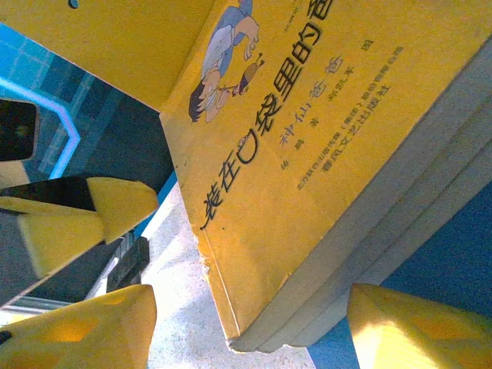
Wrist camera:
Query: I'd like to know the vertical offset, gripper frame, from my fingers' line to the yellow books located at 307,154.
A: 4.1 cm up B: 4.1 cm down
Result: A
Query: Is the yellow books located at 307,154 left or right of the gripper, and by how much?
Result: 1.7 cm to the right
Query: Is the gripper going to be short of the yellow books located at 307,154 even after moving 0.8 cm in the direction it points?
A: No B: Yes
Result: B
